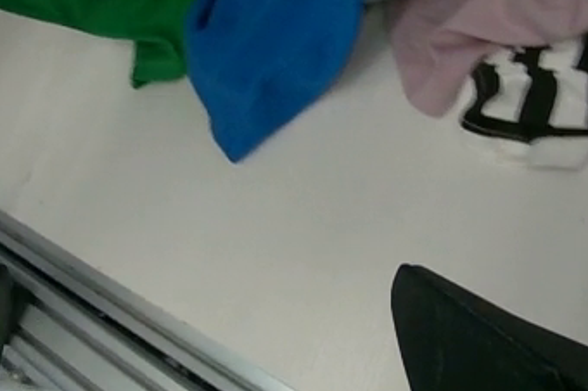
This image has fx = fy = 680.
the blue garment at 272,30 approach-axis distance ahead of gripper = 32.9 centimetres
the blue garment at 272,30 lateral displacement relative to the gripper = 5.1 centimetres right
